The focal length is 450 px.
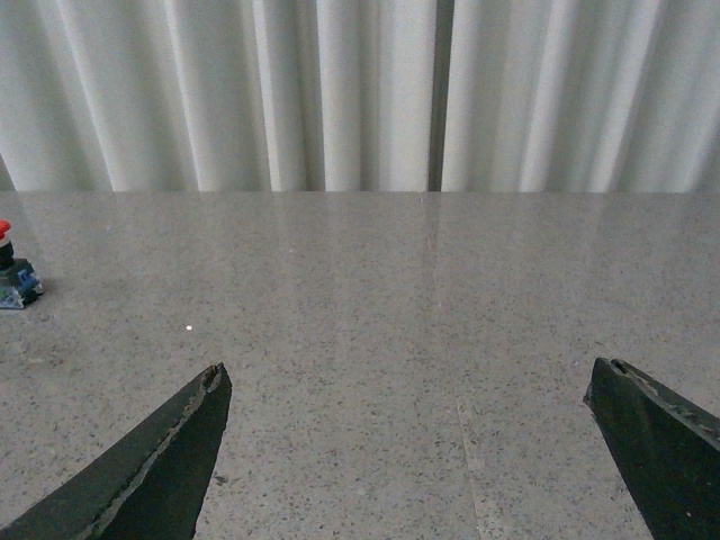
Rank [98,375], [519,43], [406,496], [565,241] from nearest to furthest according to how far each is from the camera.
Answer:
[406,496]
[98,375]
[565,241]
[519,43]

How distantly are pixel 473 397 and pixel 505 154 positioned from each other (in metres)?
0.469

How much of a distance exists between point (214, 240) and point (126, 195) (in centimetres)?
24.2

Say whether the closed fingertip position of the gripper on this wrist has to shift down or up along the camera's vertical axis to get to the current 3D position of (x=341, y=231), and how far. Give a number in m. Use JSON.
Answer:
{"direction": "up", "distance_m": 0.077}

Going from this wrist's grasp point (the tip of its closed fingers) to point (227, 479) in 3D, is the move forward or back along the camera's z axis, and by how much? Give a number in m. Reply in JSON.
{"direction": "forward", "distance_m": 0.157}

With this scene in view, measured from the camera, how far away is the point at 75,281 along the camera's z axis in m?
0.451

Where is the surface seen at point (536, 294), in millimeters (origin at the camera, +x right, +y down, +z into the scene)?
(167, 18, 425)

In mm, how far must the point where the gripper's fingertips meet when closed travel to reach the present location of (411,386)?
230

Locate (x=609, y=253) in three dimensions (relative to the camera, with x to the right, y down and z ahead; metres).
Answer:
(0.276, -0.024, 0.493)

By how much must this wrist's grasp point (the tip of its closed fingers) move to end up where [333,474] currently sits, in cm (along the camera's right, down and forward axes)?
(-2.4, 9.4, 16.0)

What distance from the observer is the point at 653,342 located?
1.181 feet

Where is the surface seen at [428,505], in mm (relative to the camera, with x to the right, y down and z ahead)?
(37, 126, 243)

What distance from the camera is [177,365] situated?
1.124 feet

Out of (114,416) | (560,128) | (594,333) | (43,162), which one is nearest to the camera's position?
(114,416)

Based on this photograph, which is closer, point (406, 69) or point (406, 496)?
point (406, 496)

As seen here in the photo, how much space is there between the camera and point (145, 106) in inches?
26.37

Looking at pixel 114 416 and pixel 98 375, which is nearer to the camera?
pixel 114 416

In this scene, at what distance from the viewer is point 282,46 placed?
60.4 centimetres

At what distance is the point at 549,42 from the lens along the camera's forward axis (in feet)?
1.880

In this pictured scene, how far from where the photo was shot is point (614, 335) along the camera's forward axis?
0.369m

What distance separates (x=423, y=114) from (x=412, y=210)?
144 mm

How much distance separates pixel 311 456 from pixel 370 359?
96mm

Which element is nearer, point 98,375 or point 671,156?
point 98,375

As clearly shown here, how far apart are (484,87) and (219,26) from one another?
37.4cm

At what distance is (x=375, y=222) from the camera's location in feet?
1.888

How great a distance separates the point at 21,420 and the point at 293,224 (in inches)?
13.83

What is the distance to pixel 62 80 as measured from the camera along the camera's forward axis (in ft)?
2.186
